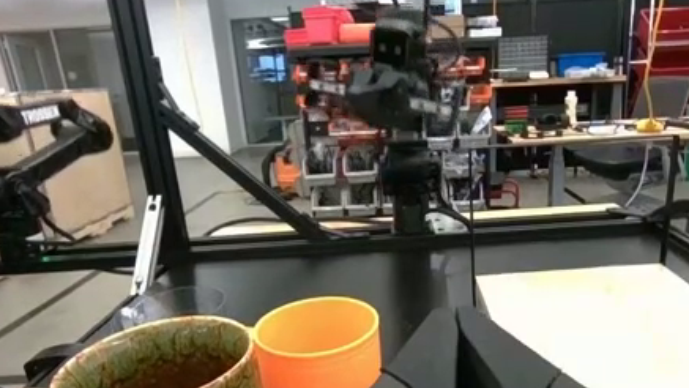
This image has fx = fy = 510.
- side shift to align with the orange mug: left 8 cm
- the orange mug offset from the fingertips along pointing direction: 24 cm
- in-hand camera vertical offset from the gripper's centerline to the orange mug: down 15 cm
